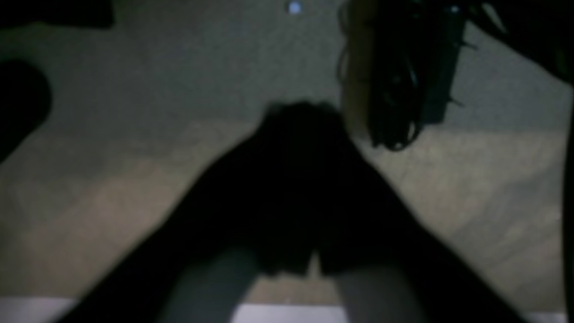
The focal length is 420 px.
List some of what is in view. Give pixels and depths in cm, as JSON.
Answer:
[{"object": "carpeted floor", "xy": [198, 59], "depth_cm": 58.4}]

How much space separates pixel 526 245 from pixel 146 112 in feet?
2.34

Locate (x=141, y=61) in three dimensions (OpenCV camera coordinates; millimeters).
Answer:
(-205, -142, 592)

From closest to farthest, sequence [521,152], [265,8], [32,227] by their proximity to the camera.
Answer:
[265,8] → [521,152] → [32,227]

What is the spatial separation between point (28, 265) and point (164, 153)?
0.47 m

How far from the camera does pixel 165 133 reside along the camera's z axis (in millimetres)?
662

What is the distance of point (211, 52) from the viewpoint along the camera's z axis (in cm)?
57.6

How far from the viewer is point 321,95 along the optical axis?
60.1 cm

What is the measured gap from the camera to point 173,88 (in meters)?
0.61

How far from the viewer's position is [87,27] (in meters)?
0.56

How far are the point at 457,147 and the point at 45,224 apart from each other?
2.491ft

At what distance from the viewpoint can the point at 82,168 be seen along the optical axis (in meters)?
0.72

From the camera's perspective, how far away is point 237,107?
0.62 m

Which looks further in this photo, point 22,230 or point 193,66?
point 22,230

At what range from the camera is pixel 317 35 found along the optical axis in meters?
0.55

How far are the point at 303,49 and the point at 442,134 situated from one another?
0.26m

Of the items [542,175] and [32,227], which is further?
[32,227]

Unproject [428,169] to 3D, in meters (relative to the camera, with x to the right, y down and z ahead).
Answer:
(0.231, 0.013, 0.682)
